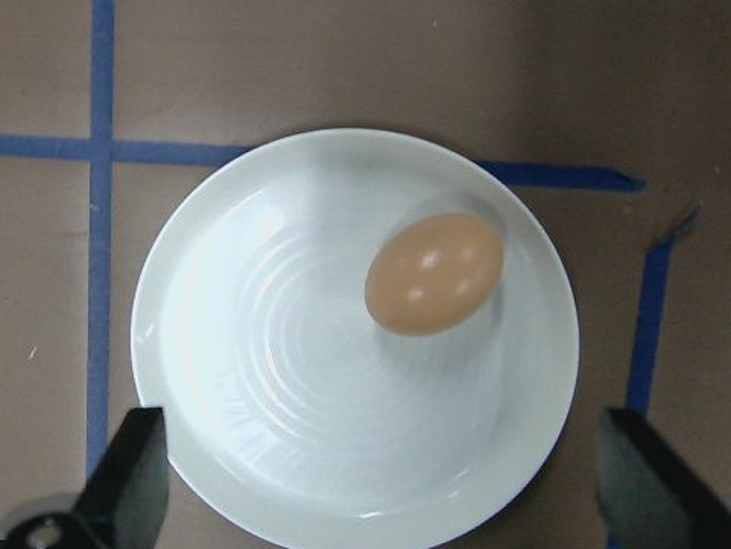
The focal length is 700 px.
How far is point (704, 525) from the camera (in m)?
0.10
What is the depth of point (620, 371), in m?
0.30
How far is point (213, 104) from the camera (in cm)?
29.5
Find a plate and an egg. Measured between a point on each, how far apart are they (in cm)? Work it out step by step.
Plate: at (227, 335), depth ~ 30.3 cm
Egg: at (435, 274), depth ~ 28.1 cm
Gap across the image ~ 9.0 cm
Depth gap = 30.3 - 28.1 = 2.2 cm
Total distance = sqrt(gap across the image**2 + depth gap**2) = sqrt(9.0**2 + 2.2**2) = 9.3 cm
